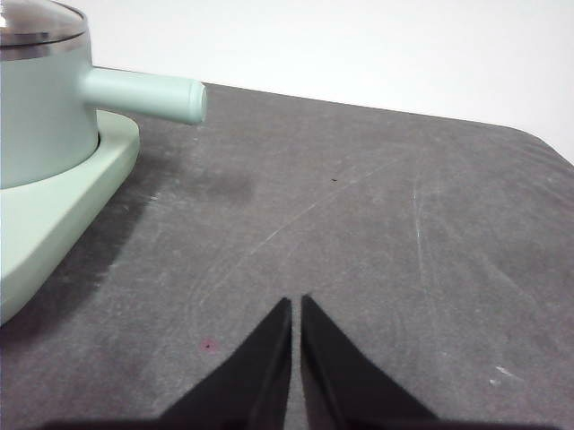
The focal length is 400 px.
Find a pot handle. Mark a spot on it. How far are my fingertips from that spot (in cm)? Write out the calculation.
Where the fingertips would meet: at (297, 310), depth ≈ 12.3 cm
Pot handle: at (174, 98), depth ≈ 28.0 cm
Forward = object depth − fingertip depth = 28.0 − 12.3 = 15.7 cm
Right of the fingertips ≈ -8.4 cm
Down from the fingertips ≈ -10.9 cm
Straight-line distance = √(forward² + right² + down²) = √(15.7² + (-8.4)² + (-10.9)²) = 20.9 cm
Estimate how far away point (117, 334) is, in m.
0.246
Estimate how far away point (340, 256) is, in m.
0.341
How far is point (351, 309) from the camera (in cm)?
29.2
